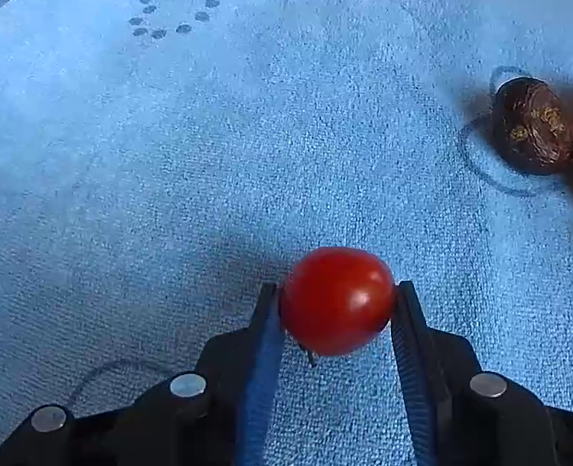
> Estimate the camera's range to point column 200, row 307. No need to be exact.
Its depth is about 15 centimetres.
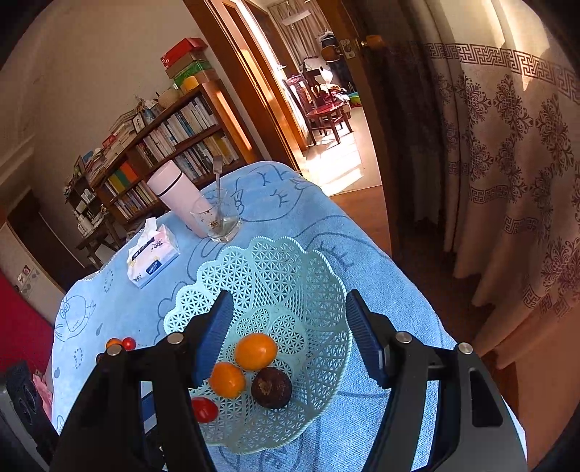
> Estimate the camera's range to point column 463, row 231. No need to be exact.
Its depth is about 61 centimetres.
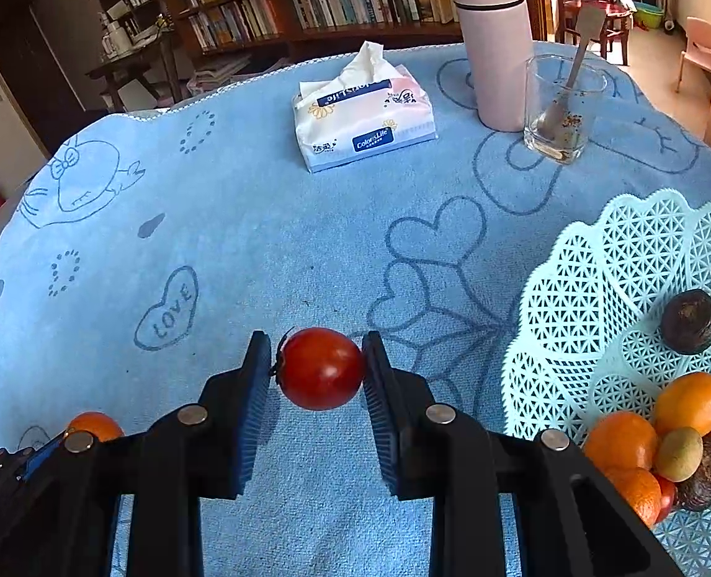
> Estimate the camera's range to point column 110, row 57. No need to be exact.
Its depth is about 189 centimetres.
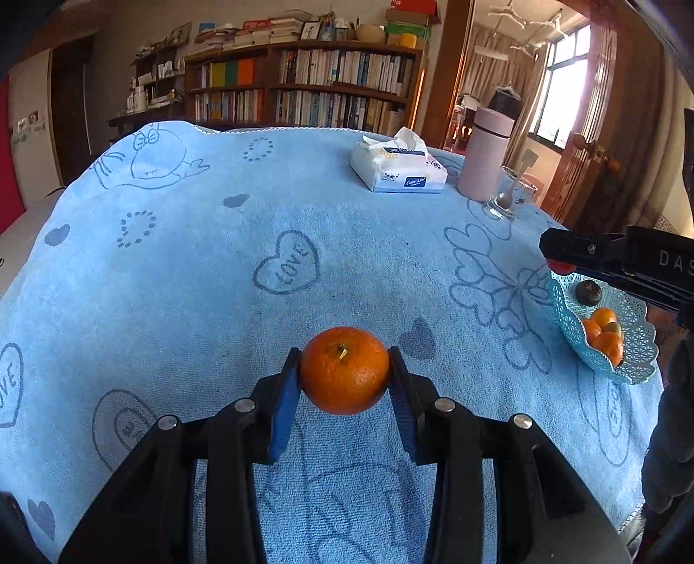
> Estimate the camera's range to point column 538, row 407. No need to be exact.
Its depth is about 16 centimetres.
